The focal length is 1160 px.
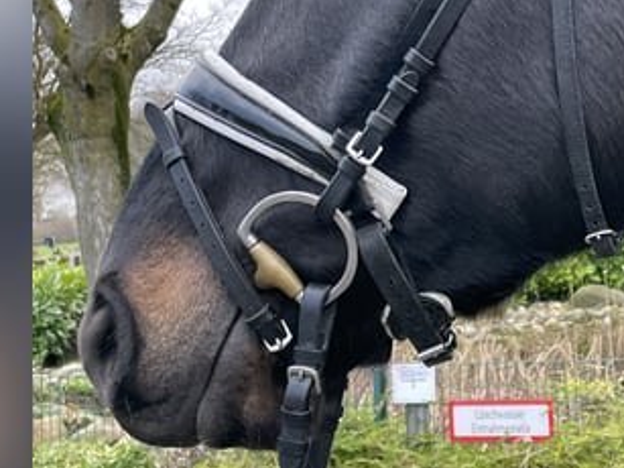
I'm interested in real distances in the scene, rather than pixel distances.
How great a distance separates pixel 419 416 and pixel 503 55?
554cm

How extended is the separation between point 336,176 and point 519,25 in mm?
278

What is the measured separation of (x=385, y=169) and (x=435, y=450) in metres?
5.30

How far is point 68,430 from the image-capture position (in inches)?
283

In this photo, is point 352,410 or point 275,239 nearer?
point 275,239

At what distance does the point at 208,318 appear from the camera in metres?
1.46

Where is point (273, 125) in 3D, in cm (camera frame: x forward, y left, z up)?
(141, 5, 13)

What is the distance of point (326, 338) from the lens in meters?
1.45

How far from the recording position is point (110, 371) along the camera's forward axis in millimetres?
1493

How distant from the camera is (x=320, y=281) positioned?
144 cm

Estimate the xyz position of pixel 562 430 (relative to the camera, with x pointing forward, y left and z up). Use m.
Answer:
(6.32, -1.37, -1.07)

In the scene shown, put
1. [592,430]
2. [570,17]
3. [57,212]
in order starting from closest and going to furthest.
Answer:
[570,17] → [592,430] → [57,212]

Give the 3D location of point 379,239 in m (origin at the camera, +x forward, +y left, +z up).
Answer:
(1.38, -0.08, -0.01)

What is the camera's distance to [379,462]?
21.5ft

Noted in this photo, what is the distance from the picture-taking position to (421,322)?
142 cm

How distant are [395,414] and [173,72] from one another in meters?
2.65

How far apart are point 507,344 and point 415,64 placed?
19.2ft

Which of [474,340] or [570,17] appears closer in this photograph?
[570,17]

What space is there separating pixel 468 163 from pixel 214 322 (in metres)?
0.37

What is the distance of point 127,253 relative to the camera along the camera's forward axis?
58.8 inches

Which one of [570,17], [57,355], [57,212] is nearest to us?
[570,17]

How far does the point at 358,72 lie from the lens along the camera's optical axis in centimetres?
137

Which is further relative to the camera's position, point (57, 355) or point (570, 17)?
point (57, 355)
